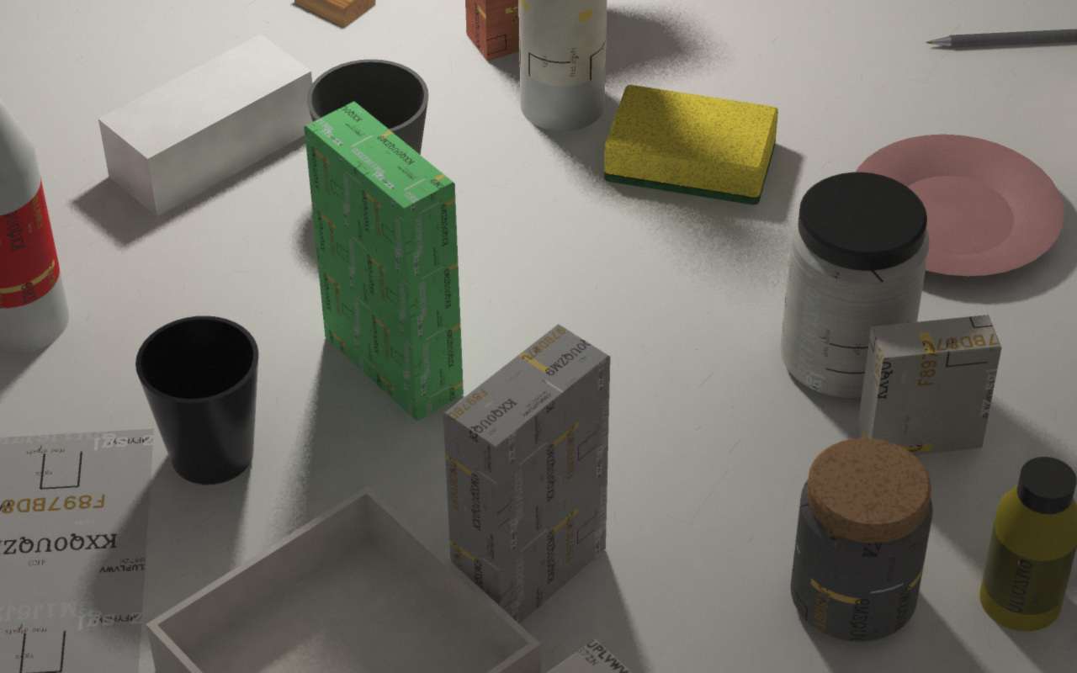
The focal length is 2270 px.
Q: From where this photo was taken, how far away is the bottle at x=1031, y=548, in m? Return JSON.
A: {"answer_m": 1.23}
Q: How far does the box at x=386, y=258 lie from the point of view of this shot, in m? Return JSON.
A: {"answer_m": 1.32}
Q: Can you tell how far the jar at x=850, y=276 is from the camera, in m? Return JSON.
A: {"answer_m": 1.33}
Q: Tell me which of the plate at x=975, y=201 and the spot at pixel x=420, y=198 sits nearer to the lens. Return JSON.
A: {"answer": "spot at pixel x=420, y=198"}
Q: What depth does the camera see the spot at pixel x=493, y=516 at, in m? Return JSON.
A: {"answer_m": 1.20}
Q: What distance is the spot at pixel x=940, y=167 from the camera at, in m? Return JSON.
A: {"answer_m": 1.55}
